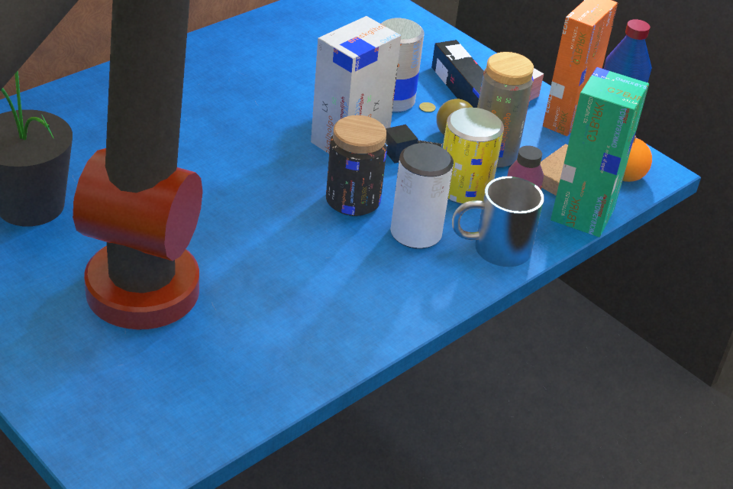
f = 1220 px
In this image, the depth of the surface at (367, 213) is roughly 1.58m.
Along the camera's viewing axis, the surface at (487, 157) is 1.57m out.
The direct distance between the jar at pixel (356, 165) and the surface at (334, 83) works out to 0.14m.
